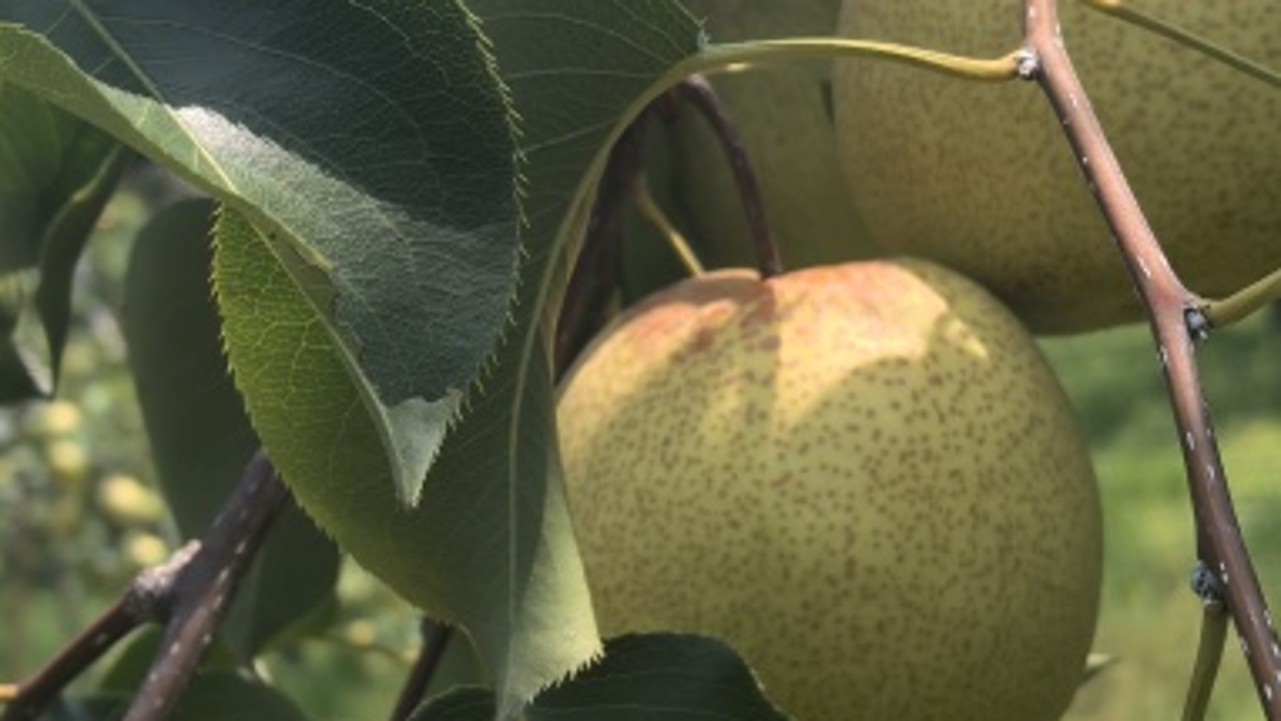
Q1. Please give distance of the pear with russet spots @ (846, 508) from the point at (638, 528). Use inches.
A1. 1.2 in

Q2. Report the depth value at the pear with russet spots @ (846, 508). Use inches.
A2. 21.4 in

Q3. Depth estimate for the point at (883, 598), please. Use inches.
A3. 21.5 in

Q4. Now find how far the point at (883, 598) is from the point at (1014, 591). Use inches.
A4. 0.8 in

